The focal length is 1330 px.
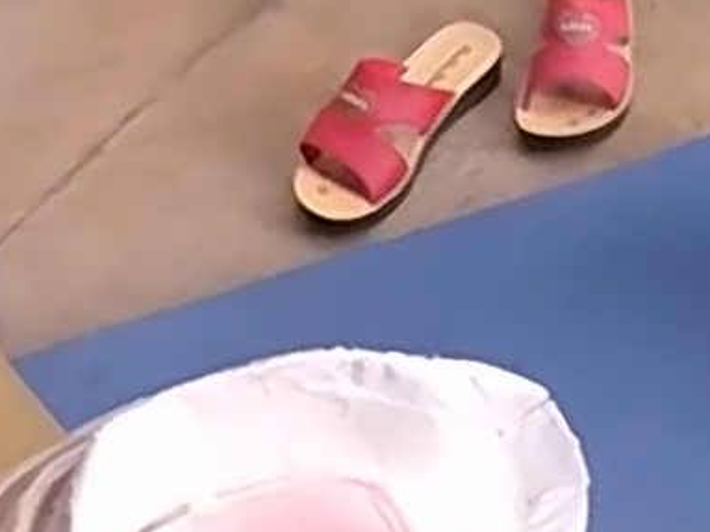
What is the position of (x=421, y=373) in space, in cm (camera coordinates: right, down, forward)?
(2.7, 4.3, 53.3)

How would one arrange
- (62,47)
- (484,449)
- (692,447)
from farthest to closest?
(62,47) > (692,447) > (484,449)

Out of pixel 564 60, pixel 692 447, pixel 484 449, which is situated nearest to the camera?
pixel 484 449

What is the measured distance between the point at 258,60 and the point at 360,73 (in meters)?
0.18

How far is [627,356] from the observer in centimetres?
90.9

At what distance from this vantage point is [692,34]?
110.9 centimetres

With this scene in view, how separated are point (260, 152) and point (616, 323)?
344 millimetres

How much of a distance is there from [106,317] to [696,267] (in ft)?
1.44

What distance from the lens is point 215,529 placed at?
53.4cm

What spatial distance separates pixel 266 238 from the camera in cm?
103.2

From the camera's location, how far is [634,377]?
2.960 feet

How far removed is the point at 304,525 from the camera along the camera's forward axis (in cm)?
53.7

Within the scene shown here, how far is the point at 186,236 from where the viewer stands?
1058 millimetres

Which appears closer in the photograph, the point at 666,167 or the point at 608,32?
the point at 666,167

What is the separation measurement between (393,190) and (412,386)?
0.51 metres

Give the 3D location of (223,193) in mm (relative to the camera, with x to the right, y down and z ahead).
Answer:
(-104, -58, 1074)

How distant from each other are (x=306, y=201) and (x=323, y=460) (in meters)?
0.51

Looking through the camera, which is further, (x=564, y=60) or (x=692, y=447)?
(x=564, y=60)

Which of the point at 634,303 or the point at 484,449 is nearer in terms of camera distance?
the point at 484,449

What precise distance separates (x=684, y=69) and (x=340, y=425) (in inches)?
25.79

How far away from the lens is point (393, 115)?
3.363 feet

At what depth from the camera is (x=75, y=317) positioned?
3.366ft

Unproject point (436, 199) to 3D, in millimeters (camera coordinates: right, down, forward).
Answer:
(64, -52, 1046)
